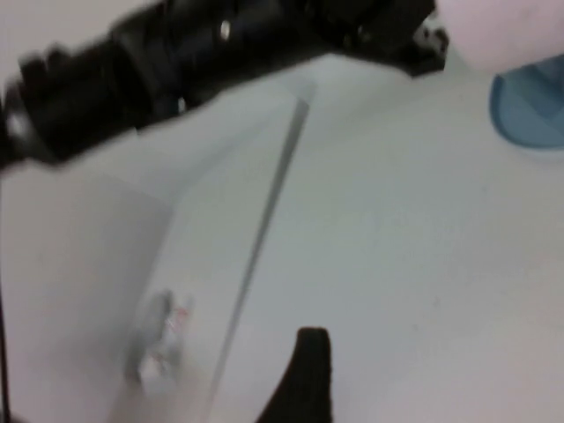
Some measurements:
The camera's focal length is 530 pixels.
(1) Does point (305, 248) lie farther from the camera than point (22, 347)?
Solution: no
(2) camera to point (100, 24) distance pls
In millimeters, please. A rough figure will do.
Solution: 814
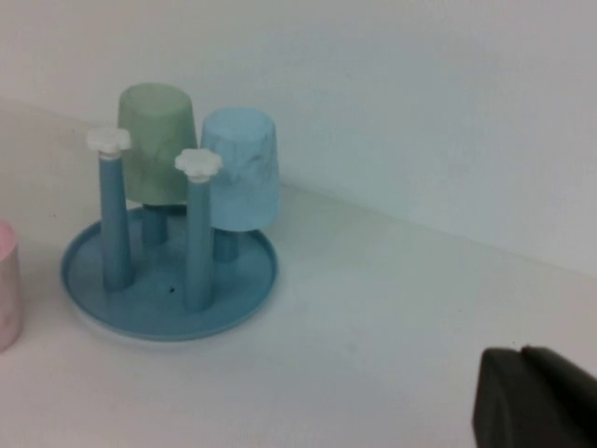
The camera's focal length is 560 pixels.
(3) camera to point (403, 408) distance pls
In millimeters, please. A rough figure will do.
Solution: 408
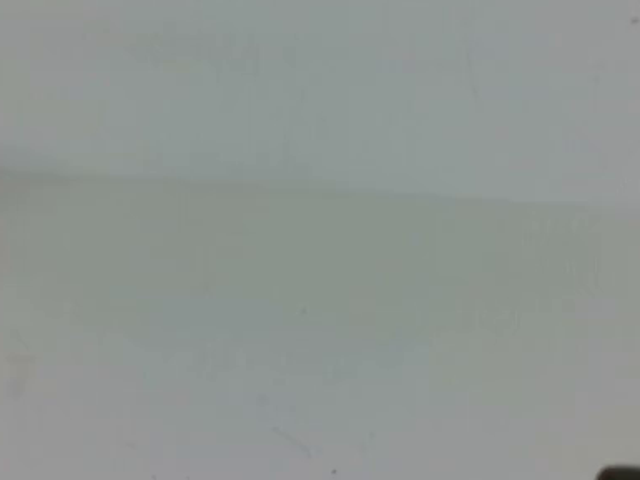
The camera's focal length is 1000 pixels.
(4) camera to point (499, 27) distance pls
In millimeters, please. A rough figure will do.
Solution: 523
